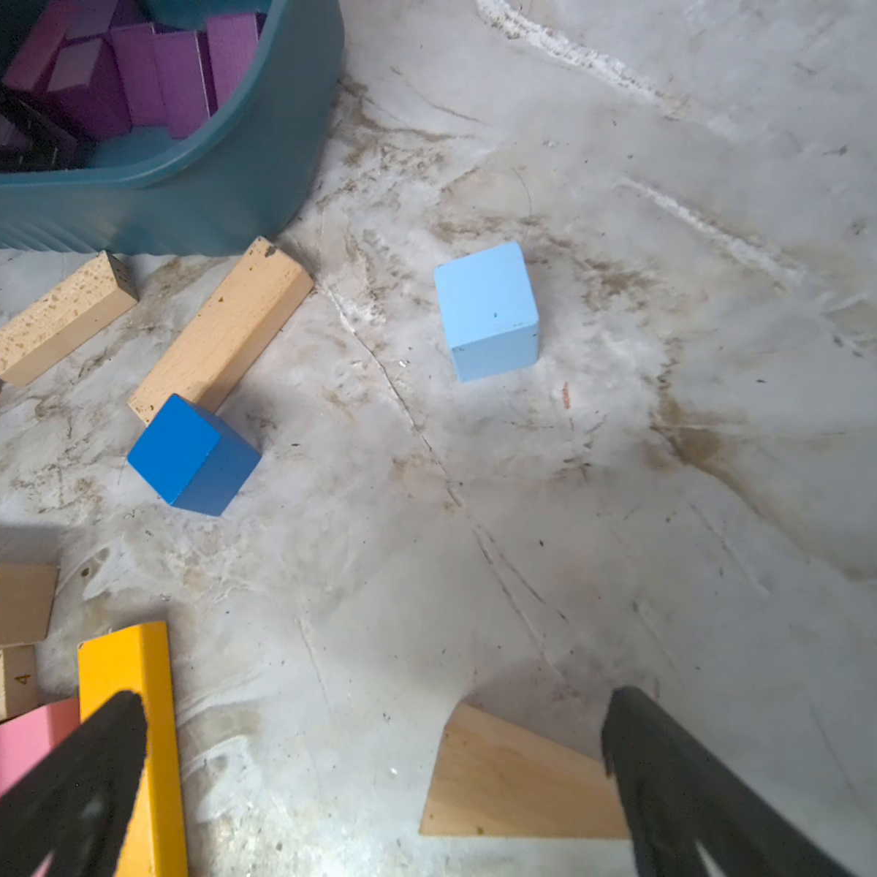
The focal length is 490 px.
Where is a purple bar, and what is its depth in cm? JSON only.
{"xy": [234, 31], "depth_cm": 23.5}
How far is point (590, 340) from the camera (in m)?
0.176
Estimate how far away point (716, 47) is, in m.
0.192
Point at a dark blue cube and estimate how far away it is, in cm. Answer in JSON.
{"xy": [195, 461], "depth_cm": 17.4}
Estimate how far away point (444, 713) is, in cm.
15.9
